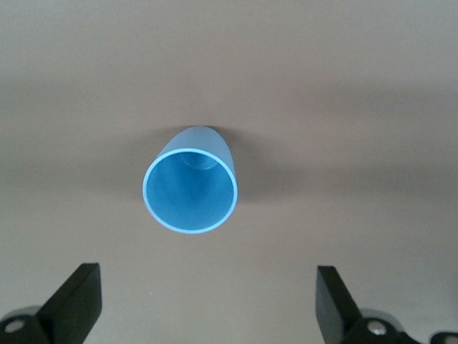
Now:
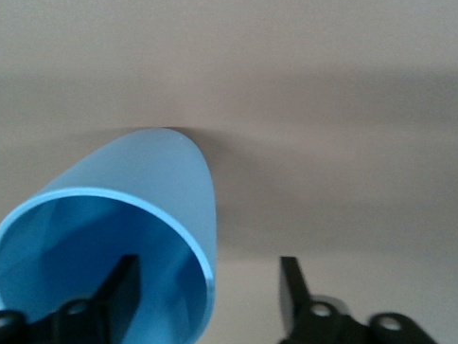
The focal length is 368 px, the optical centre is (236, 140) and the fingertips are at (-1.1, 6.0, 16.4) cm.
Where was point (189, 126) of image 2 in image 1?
[220, 125]
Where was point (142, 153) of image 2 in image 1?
[202, 138]
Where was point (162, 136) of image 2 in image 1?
[206, 131]
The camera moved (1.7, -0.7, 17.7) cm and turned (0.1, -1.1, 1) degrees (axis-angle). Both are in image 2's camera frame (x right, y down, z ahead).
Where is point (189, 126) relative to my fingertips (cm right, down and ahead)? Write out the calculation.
In image 1: (220, 125)
Lens distortion: small
With the camera's turn undone = (220, 125) rotated by (-0.1, 1.1, -1) degrees = (227, 126)
Shift in x = 227 - 189 = 38 px
Pixels from centre = 227 - 236 = -9 px
Depth = (focal length * move right - pixels from centre * move ahead) / shift = (368 * 1.7 - (-9) * 17.7) / 38 = (625.6 - (-159.3)) / 38 = 784.9 / 38 = 20.7 cm
Right of the camera = (x - centre x) * depth / focal length = (189 - 236) * 20.7 / 368 = -2.6 cm
Down from the camera = (y - centre y) * depth / focal length = (126 - 140) * 20.7 / 368 = -0.8 cm
From the fingertips = (right, down, depth) - fingertips = (-2.6, -0.8, 20.7) - (-1.1, 6.0, 16.4) = (-1.5, -6.8, 4.3) cm
Between the fingers? no
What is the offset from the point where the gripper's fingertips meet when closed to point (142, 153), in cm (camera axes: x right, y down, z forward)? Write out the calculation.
In image 1: (202, 138)
Lens distortion: small
With the camera's turn undone = (202, 138) rotated by (-0.1, 1.1, -1) degrees = (209, 139)
Shift in x = 209 - 142 = 67 px
Pixels from centre = 209 - 236 = -27 px
Depth = (focal length * move right - pixels from centre * move ahead) / shift = (368 * 1.7 - (-27) * 17.7) / 67 = (625.6 - (-477.9)) / 67 = 1103.5 / 67 = 16.5 cm
Right of the camera = (x - centre x) * depth / focal length = (142 - 236) * 16.5 / 368 = -4.2 cm
Down from the camera = (y - centre y) * depth / focal length = (153 - 140) * 16.5 / 368 = 0.6 cm
From the fingertips = (right, down, depth) - fingertips = (-4.2, 0.6, 16.5) - (-1.1, 6.0, 16.4) = (-3.1, -5.4, 0.1) cm
Between the fingers? no
